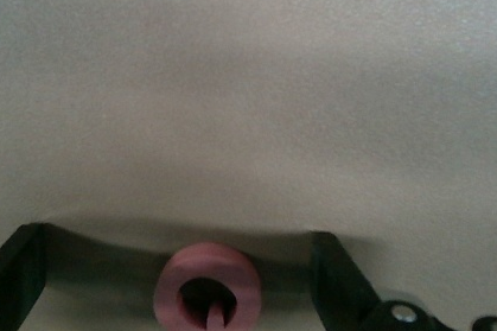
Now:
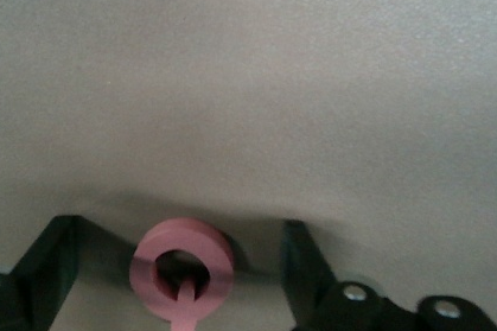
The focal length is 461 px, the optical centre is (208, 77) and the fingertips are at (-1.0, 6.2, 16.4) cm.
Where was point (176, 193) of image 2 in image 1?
[190, 217]
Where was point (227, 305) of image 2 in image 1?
[259, 328]
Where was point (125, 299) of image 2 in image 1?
out of view
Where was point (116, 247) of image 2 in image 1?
[138, 280]
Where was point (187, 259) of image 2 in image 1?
[211, 286]
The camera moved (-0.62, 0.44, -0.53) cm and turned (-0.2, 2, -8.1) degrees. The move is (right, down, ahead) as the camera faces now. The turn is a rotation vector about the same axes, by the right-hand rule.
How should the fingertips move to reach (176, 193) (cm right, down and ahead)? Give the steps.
Match in image 1: (190, 217)
Lens distortion: small
With the camera's turn undone = (190, 217) rotated by (0.2, -2, 8.1) degrees = (154, 211)
Shift in x = 154 - 176 = -22 px
Pixels from centre = 154 - 208 = -54 px
Depth = (focal length * move right - pixels from centre * move ahead) / shift = (461 * (-0.62) - (-54) * (-0.53)) / (-22) = (-285.82 - 28.62) / (-22) = -314.44 / (-22) = 14.3 cm
Right of the camera = (x - centre x) * depth / focal length = (176 - 208) * 14.3 / 461 = -1.0 cm
Down from the camera = (y - centre y) * depth / focal length = (193 - 77) * 14.3 / 461 = 3.6 cm
From the fingertips = (right, down, depth) - fingertips = (-1.0, 3.6, 14.3) - (-1.0, 6.2, 16.4) = (0.0, -2.6, -2.1) cm
If I closed now, would that point be between the fingertips? no
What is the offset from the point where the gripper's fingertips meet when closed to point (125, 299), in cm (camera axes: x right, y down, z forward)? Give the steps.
Match in image 1: out of view, so can't triangulate
Depth by eye ~ 15.2 cm
Right of the camera = (x - centre x) * depth / focal length = (125 - 208) * 15.2 / 461 = -2.7 cm
Down from the camera = (y - centre y) * depth / focal length = (299 - 77) * 15.2 / 461 = 7.3 cm
From the fingertips = (right, down, depth) - fingertips = (-2.7, 7.3, 15.2) - (-1.0, 6.2, 16.4) = (-1.7, 1.1, -1.2) cm
If I closed now, would that point be between the fingertips? maybe
